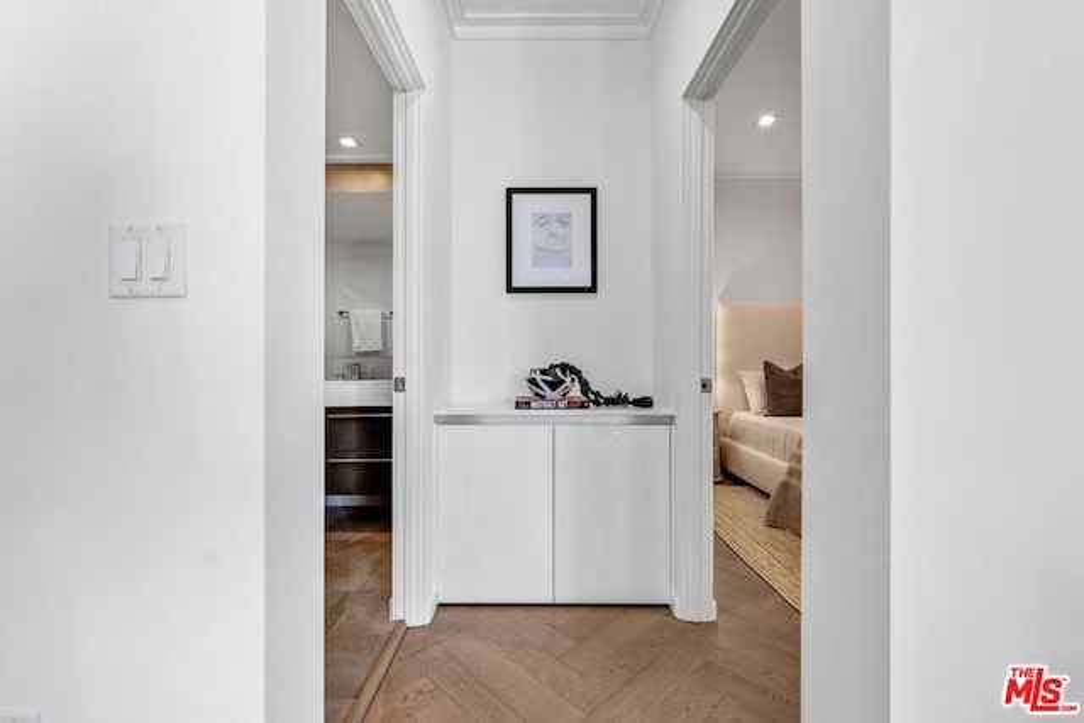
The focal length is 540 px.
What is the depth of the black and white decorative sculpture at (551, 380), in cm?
251.6
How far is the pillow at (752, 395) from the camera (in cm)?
460.9
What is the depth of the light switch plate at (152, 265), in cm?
88.3
